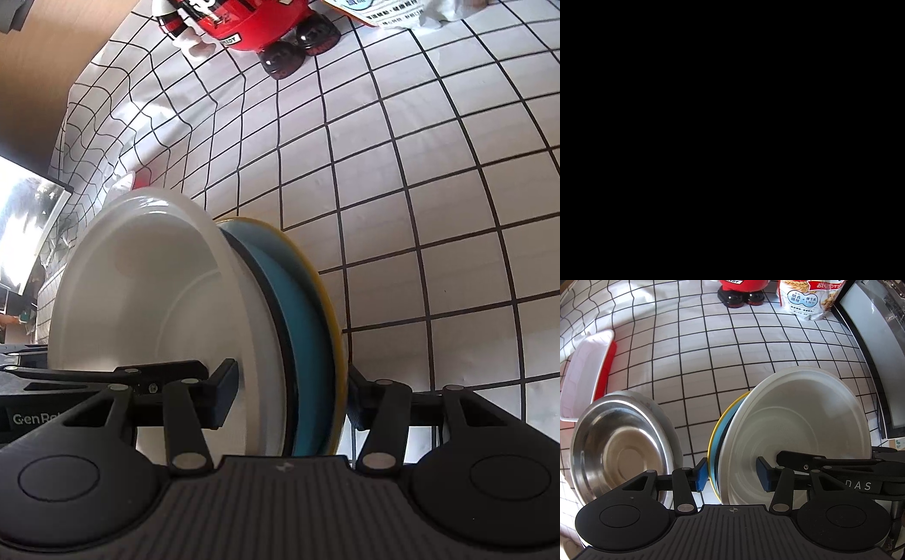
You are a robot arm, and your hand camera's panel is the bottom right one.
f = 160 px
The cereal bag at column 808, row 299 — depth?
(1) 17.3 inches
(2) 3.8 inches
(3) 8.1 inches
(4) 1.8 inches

3

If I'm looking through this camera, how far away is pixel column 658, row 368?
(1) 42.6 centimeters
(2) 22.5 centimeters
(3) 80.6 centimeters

2

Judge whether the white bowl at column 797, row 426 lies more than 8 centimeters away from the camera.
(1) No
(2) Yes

2

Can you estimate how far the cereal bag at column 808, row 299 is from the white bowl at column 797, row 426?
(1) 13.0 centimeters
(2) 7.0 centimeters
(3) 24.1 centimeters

3

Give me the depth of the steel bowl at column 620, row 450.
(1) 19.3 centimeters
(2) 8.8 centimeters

1

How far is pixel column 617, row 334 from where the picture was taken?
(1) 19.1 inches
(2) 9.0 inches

2

